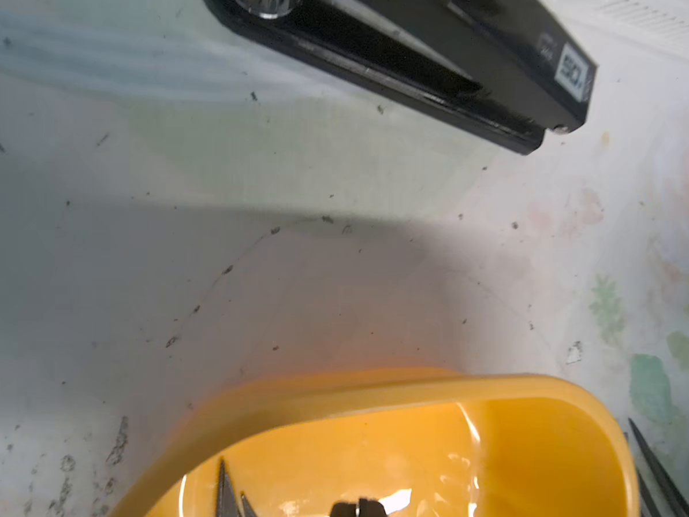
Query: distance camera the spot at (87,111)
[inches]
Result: 5.2 in
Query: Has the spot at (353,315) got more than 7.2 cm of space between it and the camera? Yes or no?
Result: yes
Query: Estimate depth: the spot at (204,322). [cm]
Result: 14.3 cm
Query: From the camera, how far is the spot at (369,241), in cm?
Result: 16.3 cm
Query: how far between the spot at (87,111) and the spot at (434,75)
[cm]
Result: 12.6 cm
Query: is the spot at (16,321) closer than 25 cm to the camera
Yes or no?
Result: yes
